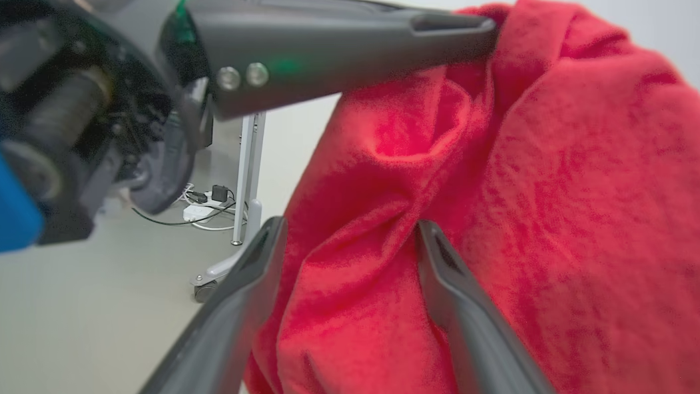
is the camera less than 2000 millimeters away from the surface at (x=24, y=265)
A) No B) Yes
B
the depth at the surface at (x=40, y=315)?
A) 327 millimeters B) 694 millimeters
B
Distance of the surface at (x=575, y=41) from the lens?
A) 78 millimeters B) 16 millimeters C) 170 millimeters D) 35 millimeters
A
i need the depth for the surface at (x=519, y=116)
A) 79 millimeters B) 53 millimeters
A
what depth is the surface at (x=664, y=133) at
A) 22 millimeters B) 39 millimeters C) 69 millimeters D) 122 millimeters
C
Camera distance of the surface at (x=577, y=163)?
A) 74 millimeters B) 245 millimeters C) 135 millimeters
A
